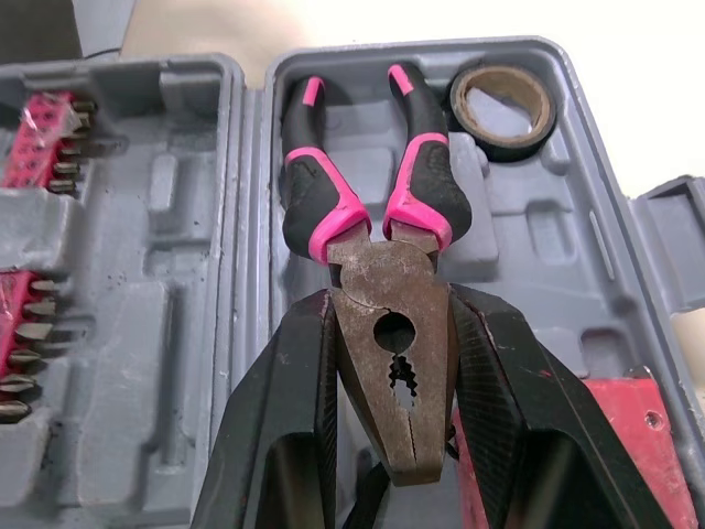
**Find the distance between the tape roll at column 500, row 96 and the camera.**
The tape roll at column 500, row 96 sits about 0.174 metres away.

**What's the depth of point column 487, row 53 in this frame?**
Approximately 0.174 metres.

**Can you see whether point column 181, row 131 or point column 629, row 310 is farther from the camera?**
Point column 181, row 131 sits farther back.

**What's the distance between point column 571, row 151 and the tape roll at column 500, row 96?**
They're about 0.037 metres apart.

**Depth reading at point column 571, row 151?**
0.159 metres, roughly.

**What's the depth of point column 686, row 203 in this frame?**
Approximately 0.130 metres.

**camera to point column 596, row 204 distance pls**
Roughly 0.146 metres.

